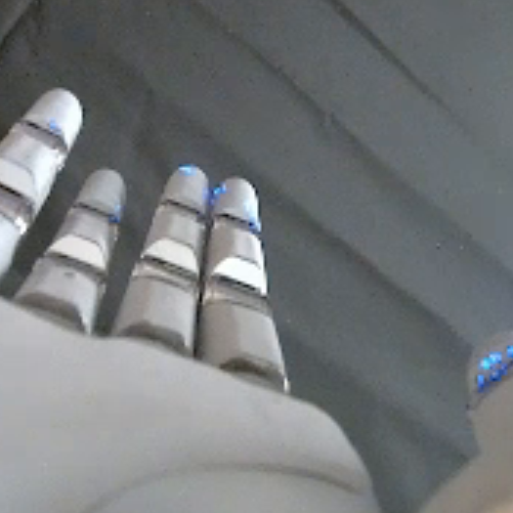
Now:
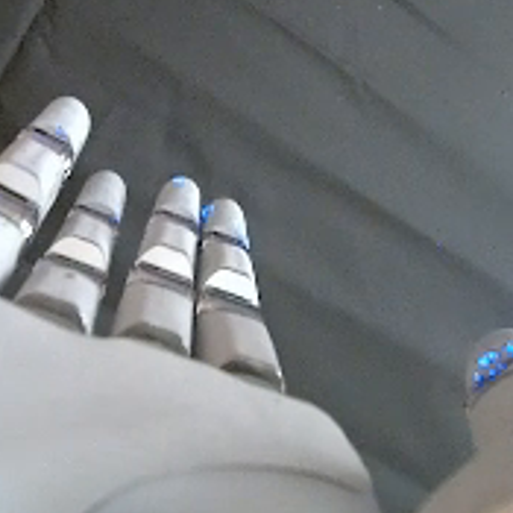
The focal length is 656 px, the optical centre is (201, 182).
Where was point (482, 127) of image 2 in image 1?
[443, 171]
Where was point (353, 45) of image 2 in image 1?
[325, 78]
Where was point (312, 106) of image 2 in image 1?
[280, 132]
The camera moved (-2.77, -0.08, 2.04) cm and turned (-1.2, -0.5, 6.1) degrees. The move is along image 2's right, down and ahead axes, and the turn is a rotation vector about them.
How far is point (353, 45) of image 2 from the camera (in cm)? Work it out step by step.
In image 1: (325, 78)
Lens distortion: small, but non-square pixels can throw off triangulation
Depth by eye ≈ 63.2 cm
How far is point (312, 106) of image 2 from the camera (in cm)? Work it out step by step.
In image 1: (280, 132)
Lens distortion: small, but non-square pixels can throw off triangulation
Depth by eye ≈ 62.8 cm
